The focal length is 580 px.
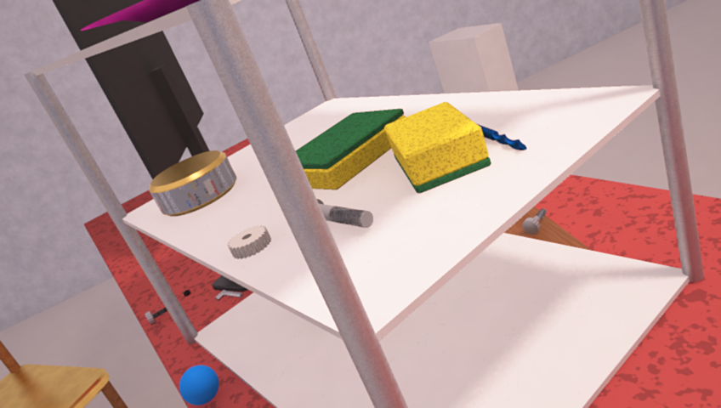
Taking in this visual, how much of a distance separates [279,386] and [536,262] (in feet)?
0.951

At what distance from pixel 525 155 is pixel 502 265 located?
0.226m

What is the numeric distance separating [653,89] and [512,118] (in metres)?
0.108

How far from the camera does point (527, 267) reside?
598 millimetres

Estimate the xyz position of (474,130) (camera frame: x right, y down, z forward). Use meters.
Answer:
(0.081, -0.052, 0.410)

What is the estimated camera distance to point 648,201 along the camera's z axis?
63.9cm

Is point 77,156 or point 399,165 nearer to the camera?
point 399,165

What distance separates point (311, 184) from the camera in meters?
0.506

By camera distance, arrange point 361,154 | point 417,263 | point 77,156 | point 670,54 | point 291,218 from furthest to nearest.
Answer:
point 77,156, point 361,154, point 670,54, point 417,263, point 291,218

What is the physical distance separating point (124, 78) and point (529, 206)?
79.4 cm

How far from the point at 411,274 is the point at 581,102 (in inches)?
9.27

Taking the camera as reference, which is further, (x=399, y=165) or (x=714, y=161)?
(x=714, y=161)

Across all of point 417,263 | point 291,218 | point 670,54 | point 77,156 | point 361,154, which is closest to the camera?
point 291,218

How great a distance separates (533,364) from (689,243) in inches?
6.56

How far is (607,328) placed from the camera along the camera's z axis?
484mm

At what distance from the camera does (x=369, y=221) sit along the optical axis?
0.396 m

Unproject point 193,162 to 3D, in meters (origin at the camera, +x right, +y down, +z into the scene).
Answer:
(-0.175, -0.043, 0.605)

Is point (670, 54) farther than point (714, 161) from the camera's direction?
No

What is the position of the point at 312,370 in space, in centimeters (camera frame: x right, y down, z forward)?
(-4.8, 16.5, 57.5)

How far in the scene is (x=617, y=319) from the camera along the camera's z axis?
489 mm

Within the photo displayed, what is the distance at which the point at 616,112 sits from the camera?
425 millimetres

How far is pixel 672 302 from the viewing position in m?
0.491

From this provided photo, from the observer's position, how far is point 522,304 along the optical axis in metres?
0.549
